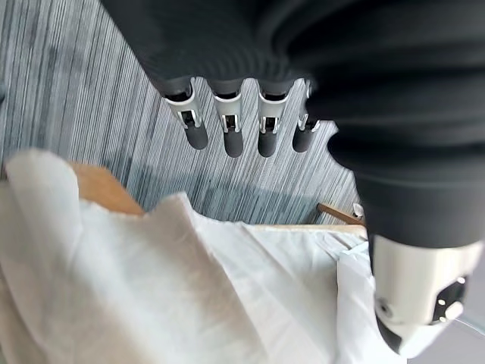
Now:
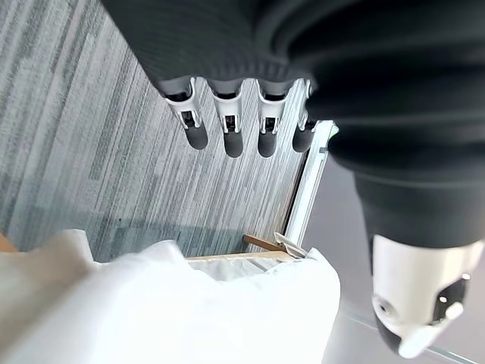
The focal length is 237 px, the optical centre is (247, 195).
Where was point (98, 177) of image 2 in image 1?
hidden
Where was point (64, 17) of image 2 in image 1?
out of view
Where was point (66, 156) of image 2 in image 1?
[169, 119]
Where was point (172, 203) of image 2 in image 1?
[254, 167]
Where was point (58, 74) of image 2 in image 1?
hidden
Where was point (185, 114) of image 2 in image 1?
on the gripper
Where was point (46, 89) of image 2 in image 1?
hidden
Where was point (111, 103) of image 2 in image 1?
hidden
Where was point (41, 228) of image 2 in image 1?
[150, 185]
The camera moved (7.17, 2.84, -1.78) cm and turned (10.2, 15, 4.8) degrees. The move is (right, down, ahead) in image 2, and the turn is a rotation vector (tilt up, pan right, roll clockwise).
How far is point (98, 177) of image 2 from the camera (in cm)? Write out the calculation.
Same point in image 1: hidden, so can't triangulate
Estimated depth ≈ 64.4 cm
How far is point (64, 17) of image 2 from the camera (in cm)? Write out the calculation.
Same point in image 1: out of view, so can't triangulate
Estimated depth ≈ 51.2 cm
